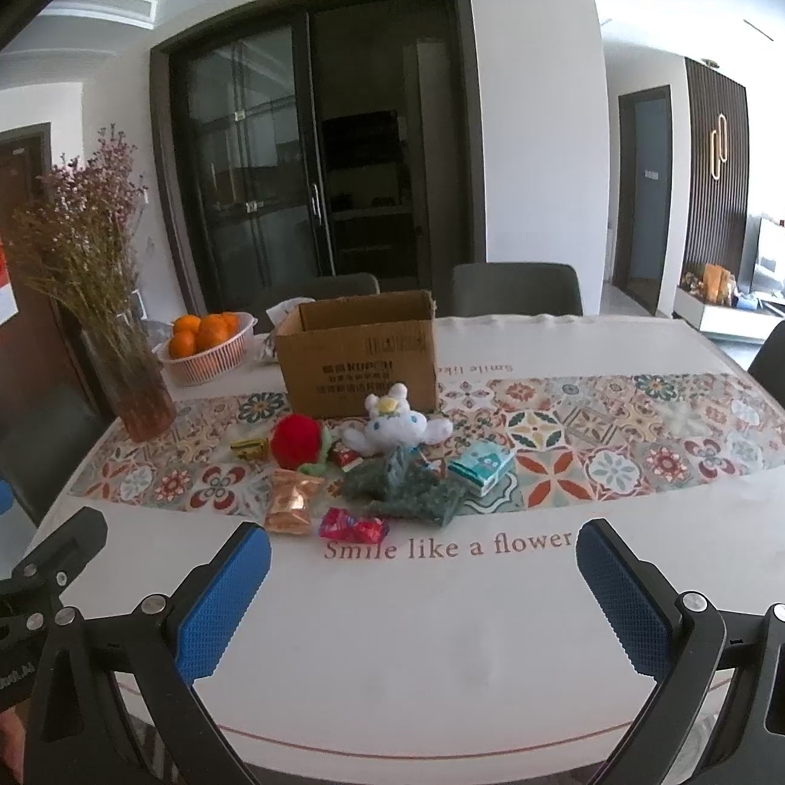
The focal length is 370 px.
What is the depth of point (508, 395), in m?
0.61
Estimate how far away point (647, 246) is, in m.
3.03
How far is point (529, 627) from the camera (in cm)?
30.3
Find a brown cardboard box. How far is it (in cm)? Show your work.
Pixel: (344, 350)
Edge pixels: (278, 359), (434, 350)
Span in pixels = sqrt((434 - 278)^2 + (359 - 350)^2) = 156 px
True span ≈ 22.9 cm
Distance from the camera = focal length * true span / span in pixels = 370 * 22.9 / 156 = 54.3 cm
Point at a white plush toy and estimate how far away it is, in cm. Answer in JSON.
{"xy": [391, 426], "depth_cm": 48.6}
